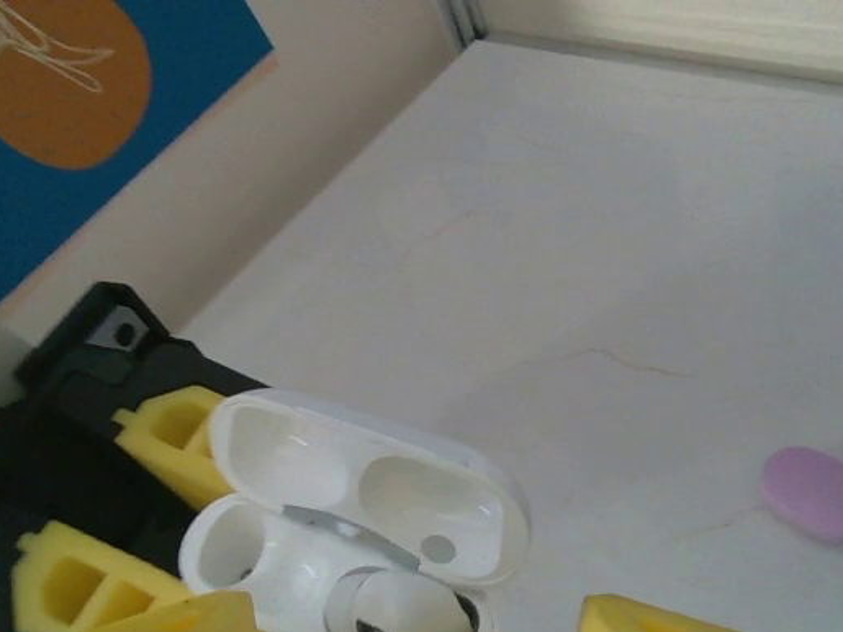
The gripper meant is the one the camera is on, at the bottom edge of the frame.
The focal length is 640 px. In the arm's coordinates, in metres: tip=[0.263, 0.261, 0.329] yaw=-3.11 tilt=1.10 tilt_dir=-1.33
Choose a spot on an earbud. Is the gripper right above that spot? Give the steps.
Earbud: pixel (405, 631)
Where the gripper would land: (423, 628)
Offset right in the picture: about -0.002 m
Offset up in the picture: about -0.001 m
Picture right, in the arm's axes = (cos(yaw), sin(yaw)) = (cos(-3.11), sin(-3.11)) = (-1.000, -0.032)
Picture up, in the arm's axes = (-sin(yaw), cos(yaw)) = (0.032, -1.000)
Move = offset right * picture right + offset up * picture up = -0.002 * (-1.000, -0.032) + (-0.001) * (0.032, -1.000) = (0.002, 0.001) m
Goal = tip + move = (0.263, 0.261) + (0.002, 0.001) = (0.265, 0.262) m
Length of the move = sqrt(0.002^2 + 0.001^2) = 0.002 m
Lined up (within 0.02 m)? 0.002 < 0.02, so yes
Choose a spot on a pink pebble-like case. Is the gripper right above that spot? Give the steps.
Pink pebble-like case: pixel (819, 495)
Where the gripper would land: (423, 628)
Offset right in the picture: about 0.121 m
Offset up in the picture: about 0.126 m
Picture right, in the arm's axes = (cos(yaw), sin(yaw)) = (cos(-3.11), sin(-3.11)) = (-1.000, -0.032)
Picture up, in the arm's axes = (-sin(yaw), cos(yaw)) = (0.032, -1.000)
Move = offset right * picture right + offset up * picture up = 0.121 * (-1.000, -0.032) + 0.126 * (0.032, -1.000) = (-0.117, -0.130) m
Goal = tip + move = (0.263, 0.261) + (-0.117, -0.130) = (0.146, 0.131) m
Length of the move = sqrt((-0.117)^2 + (-0.130)^2) = 0.175 m
Lined up (within 0.02 m)? 0.175 >= 0.02, so no
